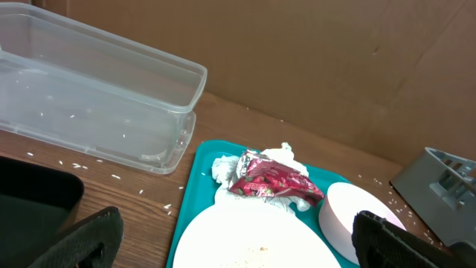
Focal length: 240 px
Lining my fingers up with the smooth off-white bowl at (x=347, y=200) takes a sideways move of fifteen centimetres right.
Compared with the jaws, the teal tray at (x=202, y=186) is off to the left.
